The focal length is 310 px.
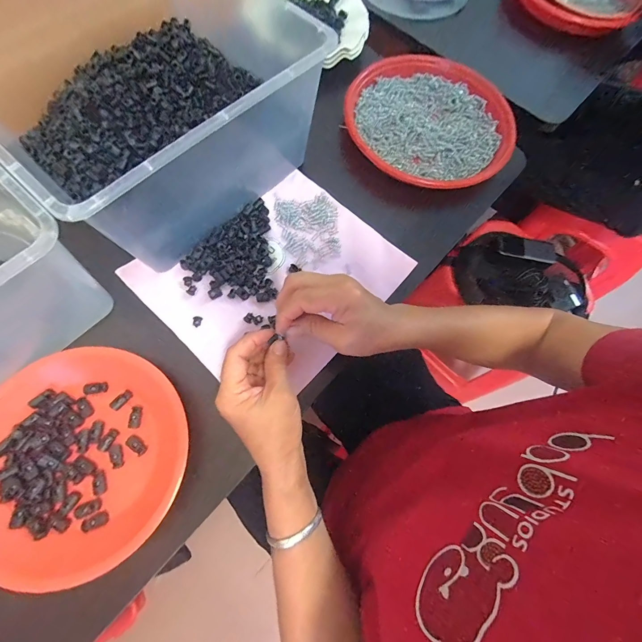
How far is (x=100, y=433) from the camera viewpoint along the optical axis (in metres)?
0.31

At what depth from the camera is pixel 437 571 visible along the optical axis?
0.729 feet

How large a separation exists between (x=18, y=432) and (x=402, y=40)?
2.637 ft

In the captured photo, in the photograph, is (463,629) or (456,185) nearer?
(463,629)

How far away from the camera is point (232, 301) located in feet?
1.18

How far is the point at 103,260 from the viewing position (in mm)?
365

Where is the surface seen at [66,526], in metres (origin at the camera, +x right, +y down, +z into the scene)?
(-0.231, 0.187, 0.286)

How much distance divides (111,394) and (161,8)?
490 millimetres

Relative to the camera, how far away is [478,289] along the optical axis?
0.69 m

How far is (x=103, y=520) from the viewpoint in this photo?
0.932 ft

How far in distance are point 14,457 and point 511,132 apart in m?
0.69

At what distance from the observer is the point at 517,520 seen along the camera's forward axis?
0.669ft

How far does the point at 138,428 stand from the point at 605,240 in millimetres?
1114

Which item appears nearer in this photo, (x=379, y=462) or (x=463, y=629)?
(x=463, y=629)

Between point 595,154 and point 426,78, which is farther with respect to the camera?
point 595,154

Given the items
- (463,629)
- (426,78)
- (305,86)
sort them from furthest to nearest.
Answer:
(426,78), (305,86), (463,629)

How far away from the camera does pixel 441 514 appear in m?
0.26

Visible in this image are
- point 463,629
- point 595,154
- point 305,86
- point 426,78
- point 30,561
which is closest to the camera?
point 463,629

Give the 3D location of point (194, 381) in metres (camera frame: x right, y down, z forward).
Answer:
(-0.135, 0.065, 0.334)

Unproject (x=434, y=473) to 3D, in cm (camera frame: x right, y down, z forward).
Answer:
(11.2, 15.2, 31.2)

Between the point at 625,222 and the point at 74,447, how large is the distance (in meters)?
1.14

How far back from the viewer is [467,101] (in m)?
0.48

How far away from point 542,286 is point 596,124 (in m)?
0.33
